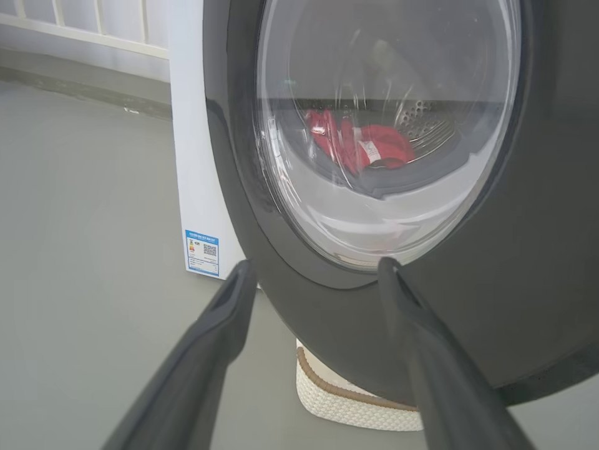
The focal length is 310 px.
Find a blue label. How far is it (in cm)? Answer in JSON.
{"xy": [203, 253], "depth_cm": 60.7}
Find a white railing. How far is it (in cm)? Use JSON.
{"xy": [74, 25], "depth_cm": 101.2}
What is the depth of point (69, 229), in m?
0.615
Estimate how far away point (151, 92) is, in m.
1.068
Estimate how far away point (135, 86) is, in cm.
107.9
